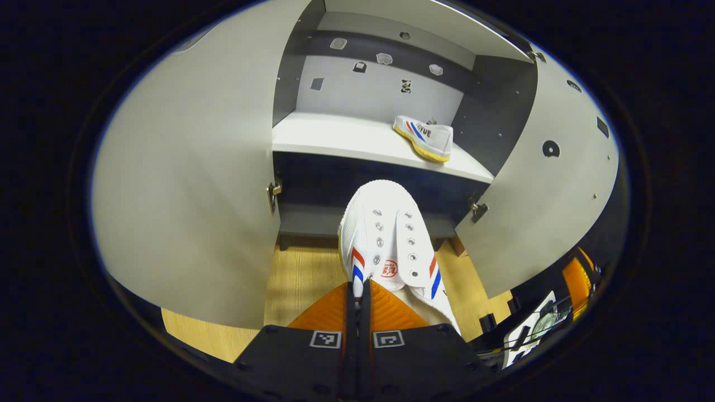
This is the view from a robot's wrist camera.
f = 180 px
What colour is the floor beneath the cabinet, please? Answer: Light yellowish brown.
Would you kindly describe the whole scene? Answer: A gripper with orange fingers holds a white shoe with red and blue stripes in front of an open cabinet. A similar shoe sits on the white shelf inside, and several small stickers or markers are on the cabinet's back wall. The cabinet stands on a light wood-look floor.
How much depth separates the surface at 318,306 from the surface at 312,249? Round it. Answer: 0.35 m
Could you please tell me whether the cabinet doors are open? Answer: Yes, they are open.
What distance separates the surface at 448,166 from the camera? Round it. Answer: 0.28 m
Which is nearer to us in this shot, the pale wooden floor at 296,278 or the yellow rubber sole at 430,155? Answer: the yellow rubber sole
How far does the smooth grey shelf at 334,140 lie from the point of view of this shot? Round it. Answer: 0.26 m
